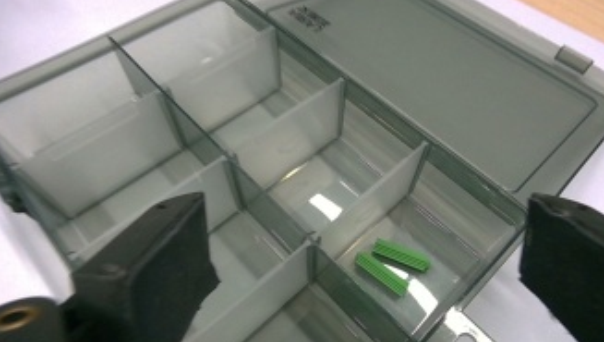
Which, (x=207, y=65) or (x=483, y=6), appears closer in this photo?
(x=207, y=65)

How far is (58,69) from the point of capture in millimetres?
194

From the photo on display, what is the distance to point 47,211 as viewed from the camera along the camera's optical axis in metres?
0.162

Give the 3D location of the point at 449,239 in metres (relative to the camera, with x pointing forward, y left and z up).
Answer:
(0.178, -0.068, -0.031)

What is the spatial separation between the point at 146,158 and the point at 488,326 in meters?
0.171

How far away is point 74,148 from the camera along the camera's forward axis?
0.168 m

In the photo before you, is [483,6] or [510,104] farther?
[483,6]

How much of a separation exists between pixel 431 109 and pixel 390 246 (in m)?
0.090

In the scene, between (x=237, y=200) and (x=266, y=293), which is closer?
(x=266, y=293)

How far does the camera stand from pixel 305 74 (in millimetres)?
219

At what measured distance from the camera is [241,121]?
8.74 inches

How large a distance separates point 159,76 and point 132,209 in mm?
79

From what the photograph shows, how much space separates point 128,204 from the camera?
0.195 meters

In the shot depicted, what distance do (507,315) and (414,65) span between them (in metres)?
0.150

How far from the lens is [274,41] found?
0.206 m

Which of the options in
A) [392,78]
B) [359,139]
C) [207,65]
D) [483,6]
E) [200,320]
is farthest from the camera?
[483,6]

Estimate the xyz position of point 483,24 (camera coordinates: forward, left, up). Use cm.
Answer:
(26.0, -12.0, 9.6)

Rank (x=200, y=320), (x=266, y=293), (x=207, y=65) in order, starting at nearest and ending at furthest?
(x=266, y=293) → (x=200, y=320) → (x=207, y=65)

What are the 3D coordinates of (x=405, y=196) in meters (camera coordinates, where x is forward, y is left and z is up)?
(0.190, -0.050, -0.013)

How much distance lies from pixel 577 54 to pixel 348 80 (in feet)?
0.515

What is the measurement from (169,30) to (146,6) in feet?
0.276

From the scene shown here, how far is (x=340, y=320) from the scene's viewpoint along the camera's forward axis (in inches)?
6.31

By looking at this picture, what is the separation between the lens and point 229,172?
165 mm
